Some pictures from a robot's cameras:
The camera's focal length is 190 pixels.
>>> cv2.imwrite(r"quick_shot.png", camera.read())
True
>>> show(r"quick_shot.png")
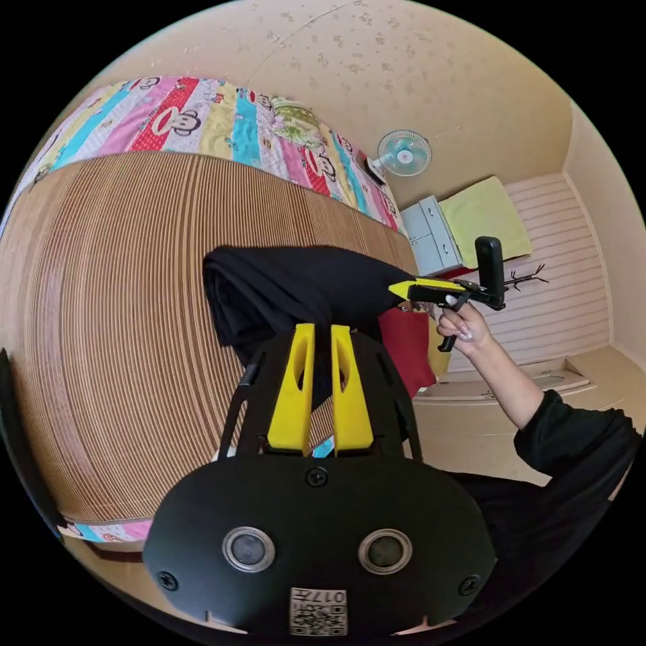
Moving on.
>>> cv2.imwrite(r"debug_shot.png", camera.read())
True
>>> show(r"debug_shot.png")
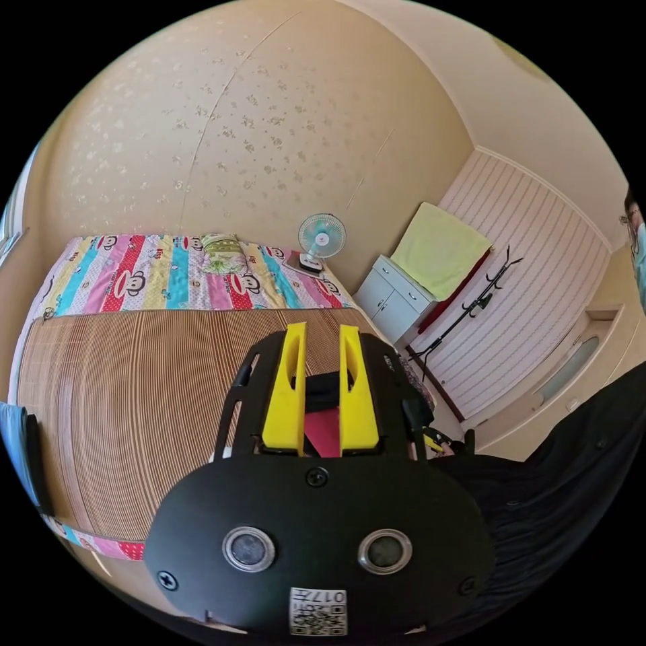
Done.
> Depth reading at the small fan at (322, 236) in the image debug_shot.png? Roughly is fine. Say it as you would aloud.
forty-five inches
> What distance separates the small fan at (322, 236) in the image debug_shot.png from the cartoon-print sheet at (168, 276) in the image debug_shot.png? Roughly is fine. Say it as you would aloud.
thirty-six inches
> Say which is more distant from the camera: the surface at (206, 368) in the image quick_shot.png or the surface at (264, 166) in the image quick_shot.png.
the surface at (264, 166) in the image quick_shot.png
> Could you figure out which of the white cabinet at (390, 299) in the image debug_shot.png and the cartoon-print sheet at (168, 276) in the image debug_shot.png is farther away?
the white cabinet
